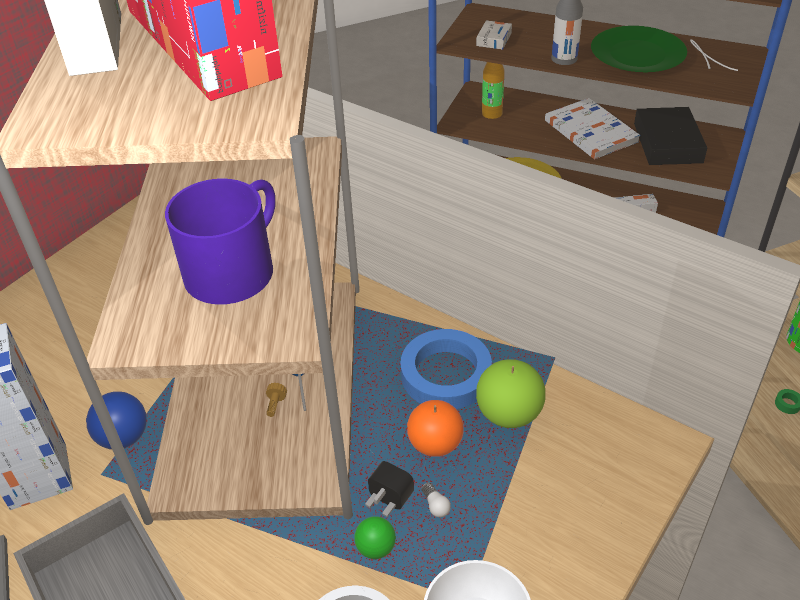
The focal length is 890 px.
The distance between the lens and the plug located at [389, 487] is 94.6 centimetres.
From the viewpoint of this photo, the ball located at [123, 419] is 99.9 centimetres away.
The nearer to the camera, of the point at [265, 163] and the point at [789, 569], is the point at [265, 163].
Between the point at [206, 340] and the bolt located at [275, 396], the object deeper in the scene is the bolt located at [275, 396].
Of the point at [204, 410] and the point at [440, 300], the camera is farther from the point at [440, 300].
The depth at the point at [496, 331] is 139.9 centimetres.
The ball located at [123, 419] and the bolt located at [275, 396] are 17.2 centimetres apart.
In camera coordinates, the point at [362, 531] has a depth of 90.7 centimetres.
